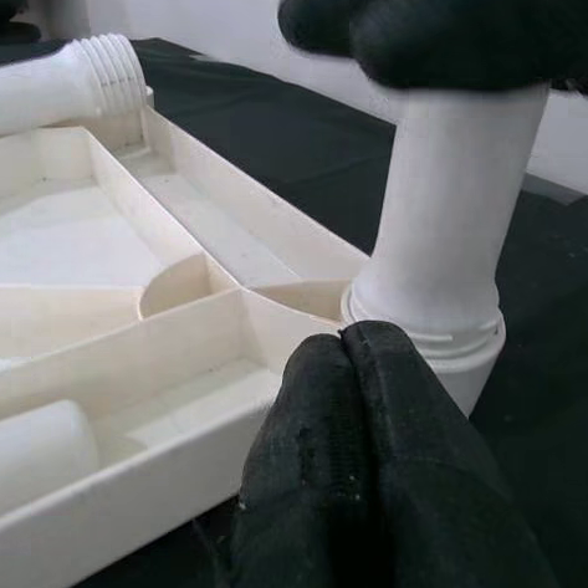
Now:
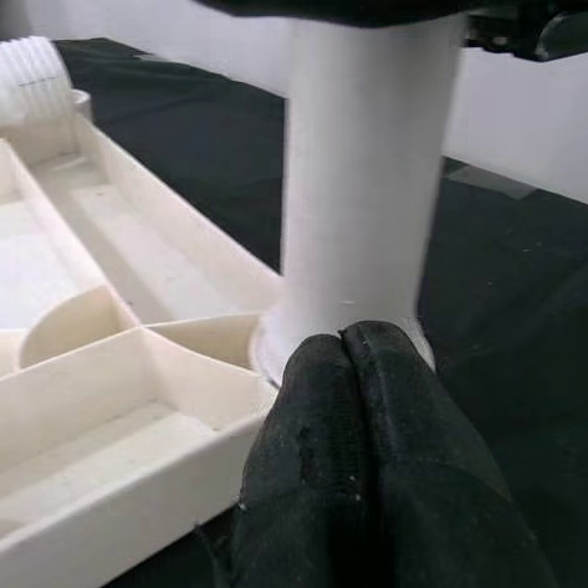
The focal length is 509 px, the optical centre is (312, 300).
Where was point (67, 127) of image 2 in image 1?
[135, 119]
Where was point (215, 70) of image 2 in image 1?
[265, 72]
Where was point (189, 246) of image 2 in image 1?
[262, 229]
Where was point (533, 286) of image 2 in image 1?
[586, 280]
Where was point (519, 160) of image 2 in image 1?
[567, 164]
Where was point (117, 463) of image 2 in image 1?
[213, 413]
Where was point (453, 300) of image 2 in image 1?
[509, 289]
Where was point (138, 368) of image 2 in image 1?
[232, 330]
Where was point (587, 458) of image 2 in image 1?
out of view
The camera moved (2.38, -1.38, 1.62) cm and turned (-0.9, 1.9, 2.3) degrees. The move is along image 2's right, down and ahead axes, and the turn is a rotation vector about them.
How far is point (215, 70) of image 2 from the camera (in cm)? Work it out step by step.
Match in image 1: (265, 72)
Lens distortion: small
Corrected for the turn = (265, 72) rotated by (0.9, -1.9, -2.3) degrees = (238, 64)
Disparity in x = 238 - 215 = 23 px
Pixels from centre = 238 - 312 = -74 px
Depth = (focal length * move right - pixels from centre * move ahead) / disparity = (509 * 2.38 - (-74) * 1.62) / 23 = (1211.42 - (-119.88)) / 23 = 1331.3 / 23 = 57.9 cm
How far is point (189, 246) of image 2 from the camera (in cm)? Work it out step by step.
Match in image 1: (262, 229)
Lens distortion: small
Corrected for the turn = (262, 229) rotated by (0.9, -1.9, -2.3) degrees = (242, 223)
Disparity in x = 242 - 189 = 53 px
Pixels from centre = 242 - 312 = -70 px
Depth = (focal length * move right - pixels from centre * move ahead) / disparity = (509 * 2.38 - (-70) * 1.62) / 53 = (1211.42 - (-113.4)) / 53 = 1324.82 / 53 = 25.0 cm
